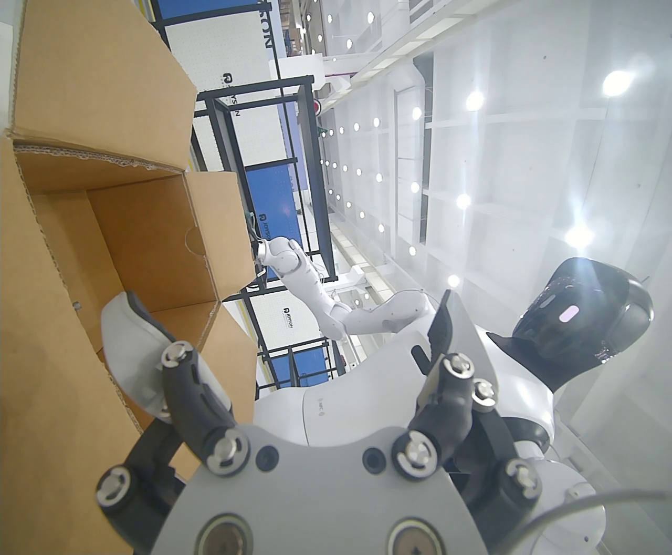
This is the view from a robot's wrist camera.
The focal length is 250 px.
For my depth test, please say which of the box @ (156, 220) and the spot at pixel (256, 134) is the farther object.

The spot at pixel (256, 134)

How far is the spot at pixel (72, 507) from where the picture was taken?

Around 0.10 m

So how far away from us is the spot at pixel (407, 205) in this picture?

Around 6.76 m

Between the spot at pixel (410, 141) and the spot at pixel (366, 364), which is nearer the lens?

The spot at pixel (366, 364)

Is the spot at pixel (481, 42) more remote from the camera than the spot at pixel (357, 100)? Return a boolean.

False

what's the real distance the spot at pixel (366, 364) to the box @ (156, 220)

Around 0.50 m

